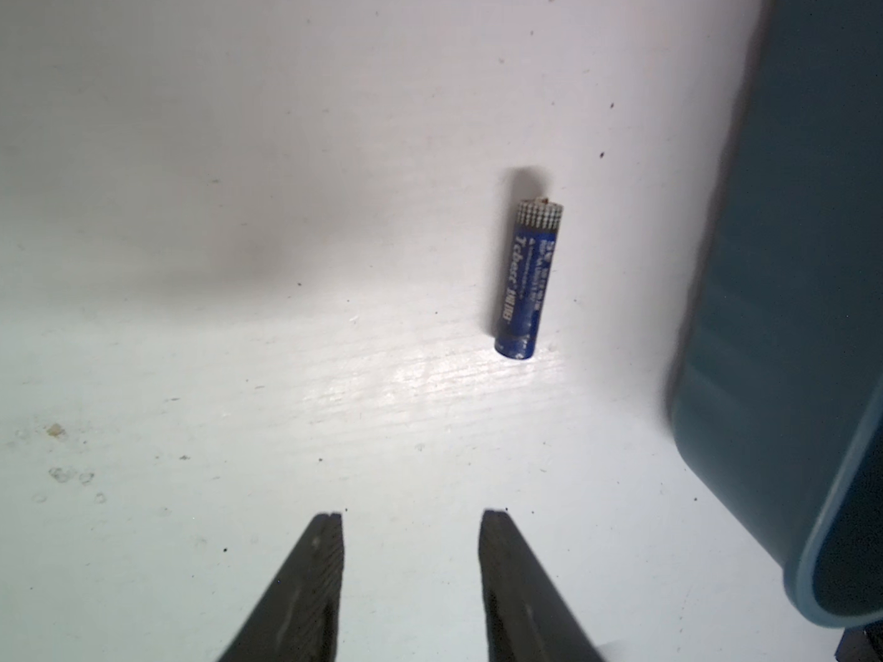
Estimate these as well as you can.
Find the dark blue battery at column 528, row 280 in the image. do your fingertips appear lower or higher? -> The fingertips are lower in the image.
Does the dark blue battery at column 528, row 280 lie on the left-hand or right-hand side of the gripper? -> right
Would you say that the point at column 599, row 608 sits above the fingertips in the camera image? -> No.
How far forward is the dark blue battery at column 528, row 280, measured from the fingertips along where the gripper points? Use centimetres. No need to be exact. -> It's 5 centimetres.
